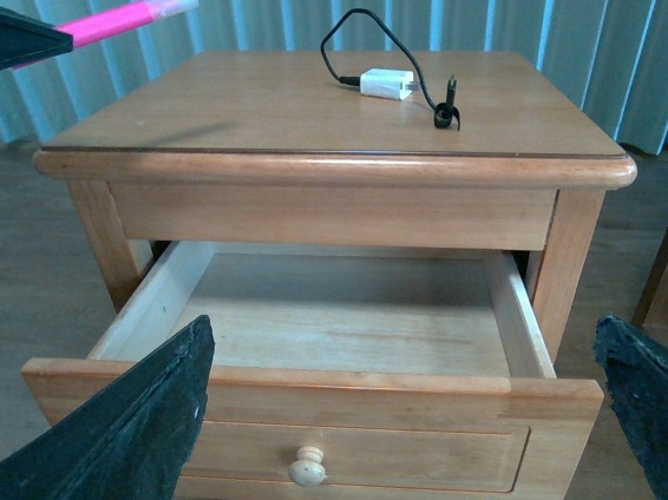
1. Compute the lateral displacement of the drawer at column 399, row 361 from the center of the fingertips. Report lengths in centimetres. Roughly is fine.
3 centimetres right
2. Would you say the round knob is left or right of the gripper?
left
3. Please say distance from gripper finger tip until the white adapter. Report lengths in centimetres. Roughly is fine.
41 centimetres
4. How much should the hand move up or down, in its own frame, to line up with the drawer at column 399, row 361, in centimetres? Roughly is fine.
26 centimetres down
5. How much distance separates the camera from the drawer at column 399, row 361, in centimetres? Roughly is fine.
44 centimetres
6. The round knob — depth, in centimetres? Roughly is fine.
31 centimetres
